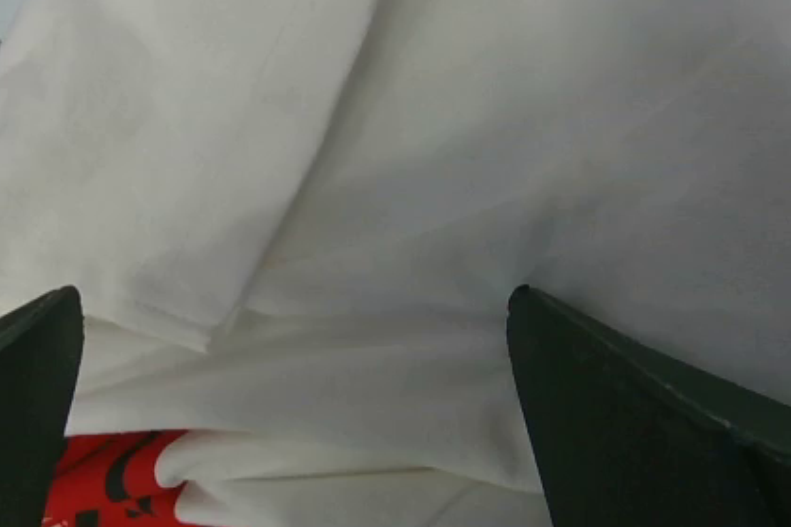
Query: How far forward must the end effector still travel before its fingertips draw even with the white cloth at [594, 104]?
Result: About 1.9 centimetres
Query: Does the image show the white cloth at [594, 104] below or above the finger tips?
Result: Above
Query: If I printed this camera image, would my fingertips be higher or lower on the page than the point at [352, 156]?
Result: Lower
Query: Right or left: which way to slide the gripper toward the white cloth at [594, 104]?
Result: Right
